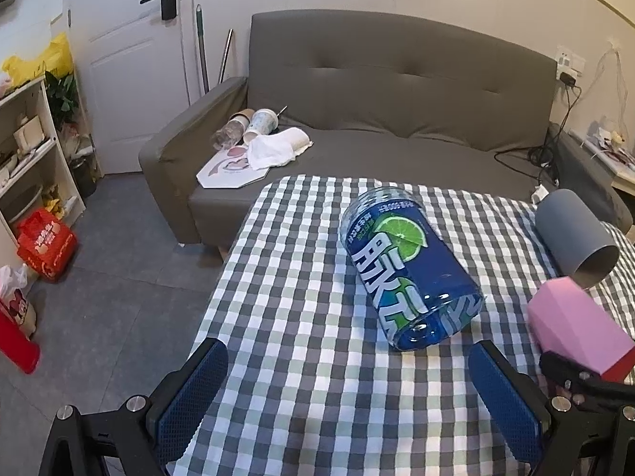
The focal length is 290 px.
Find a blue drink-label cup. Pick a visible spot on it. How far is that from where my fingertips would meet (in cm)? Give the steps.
Where the fingertips would meet: pixel (347, 334), depth ≈ 13.1 cm
Blue drink-label cup: pixel (405, 275), depth ≈ 16.9 cm
Ahead = object depth − fingertip depth = 16.9 − 13.1 = 3.8 cm
Right of the fingertips ≈ 3.4 cm
Down from the fingertips ≈ -2.5 cm
Total distance = √(ahead² + right² + down²) = √(3.8² + 3.4² + (-2.5)²) = 5.7 cm
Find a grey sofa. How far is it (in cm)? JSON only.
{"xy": [383, 90], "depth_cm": 89.3}
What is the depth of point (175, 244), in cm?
98.2
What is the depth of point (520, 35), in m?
0.748
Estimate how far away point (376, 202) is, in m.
0.210
